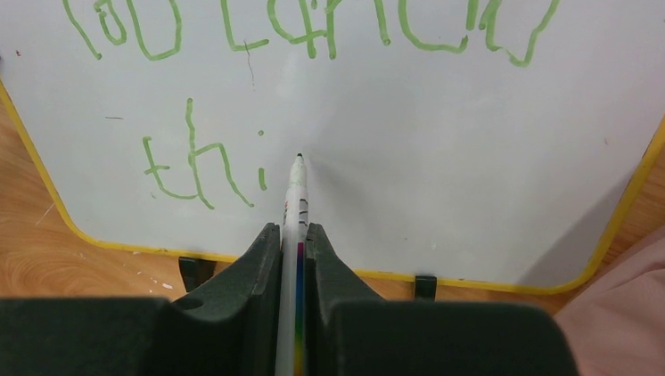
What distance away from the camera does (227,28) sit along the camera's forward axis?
175 millimetres

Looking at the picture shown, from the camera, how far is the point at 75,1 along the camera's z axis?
176 mm

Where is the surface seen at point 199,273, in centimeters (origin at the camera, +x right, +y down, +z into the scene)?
(-9.3, 5.9, 26.3)

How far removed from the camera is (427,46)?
168 mm

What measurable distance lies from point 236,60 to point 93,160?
12.3 cm

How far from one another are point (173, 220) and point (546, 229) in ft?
0.74

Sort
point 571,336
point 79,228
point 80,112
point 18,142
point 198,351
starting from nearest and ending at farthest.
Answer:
point 198,351 → point 571,336 → point 80,112 → point 79,228 → point 18,142

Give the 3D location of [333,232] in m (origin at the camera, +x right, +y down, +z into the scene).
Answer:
(0.000, 0.027, 0.237)

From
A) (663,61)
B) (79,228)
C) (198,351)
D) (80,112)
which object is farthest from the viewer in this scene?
(79,228)

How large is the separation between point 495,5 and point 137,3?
15.8cm

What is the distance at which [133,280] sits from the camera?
0.951 feet

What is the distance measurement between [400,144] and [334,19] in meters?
0.07

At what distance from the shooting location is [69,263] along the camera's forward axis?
0.974 ft

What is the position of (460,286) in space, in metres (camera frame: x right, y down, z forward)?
(0.088, 0.068, 0.272)

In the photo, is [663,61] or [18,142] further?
[18,142]

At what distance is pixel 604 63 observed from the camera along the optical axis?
16.4 cm

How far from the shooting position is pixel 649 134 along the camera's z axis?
0.18 m

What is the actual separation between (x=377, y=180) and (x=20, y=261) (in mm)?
301

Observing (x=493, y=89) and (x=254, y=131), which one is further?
(x=254, y=131)

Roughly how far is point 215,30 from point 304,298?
0.13m

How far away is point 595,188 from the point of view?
19.7 centimetres

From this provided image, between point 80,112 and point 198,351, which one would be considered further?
point 80,112

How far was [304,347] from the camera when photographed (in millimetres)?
96
